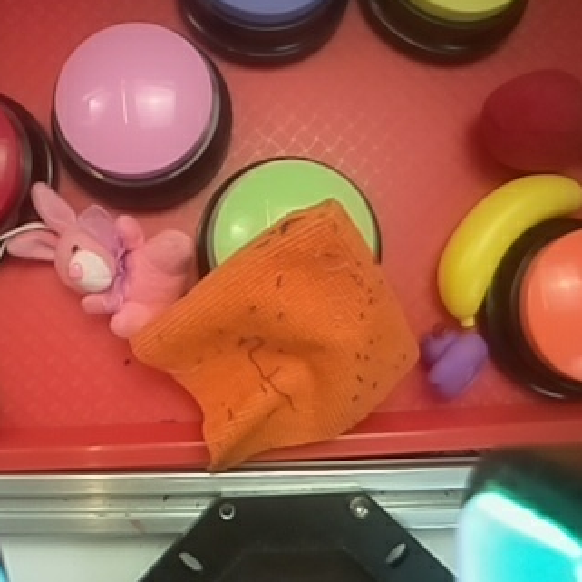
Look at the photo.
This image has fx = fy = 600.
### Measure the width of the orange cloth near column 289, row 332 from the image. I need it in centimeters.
about 9.7 cm

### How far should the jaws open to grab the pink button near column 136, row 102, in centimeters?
about 7.4 cm

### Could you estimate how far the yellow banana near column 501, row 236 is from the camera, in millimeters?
about 266 mm

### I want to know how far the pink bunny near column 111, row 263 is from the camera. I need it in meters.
about 0.264 m

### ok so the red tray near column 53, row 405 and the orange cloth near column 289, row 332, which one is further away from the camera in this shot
the red tray

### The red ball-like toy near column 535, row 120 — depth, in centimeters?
about 25.8 cm

